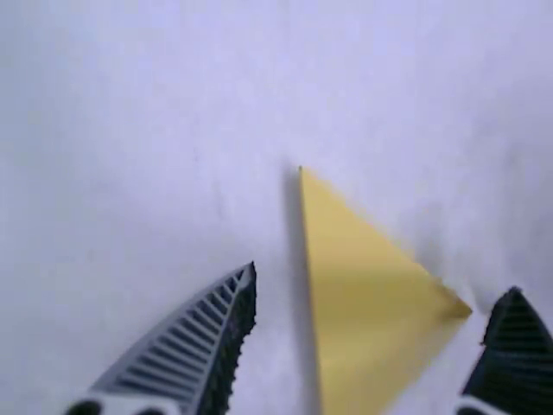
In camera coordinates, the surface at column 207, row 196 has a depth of 12.4 centimetres.
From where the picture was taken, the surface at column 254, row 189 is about 12.5 centimetres away.
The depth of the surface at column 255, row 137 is 12.2 centimetres.
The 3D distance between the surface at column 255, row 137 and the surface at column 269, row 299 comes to 5.3 centimetres.
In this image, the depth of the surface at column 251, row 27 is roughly 11.5 centimetres.
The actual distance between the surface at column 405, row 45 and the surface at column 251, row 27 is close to 4.5 centimetres.
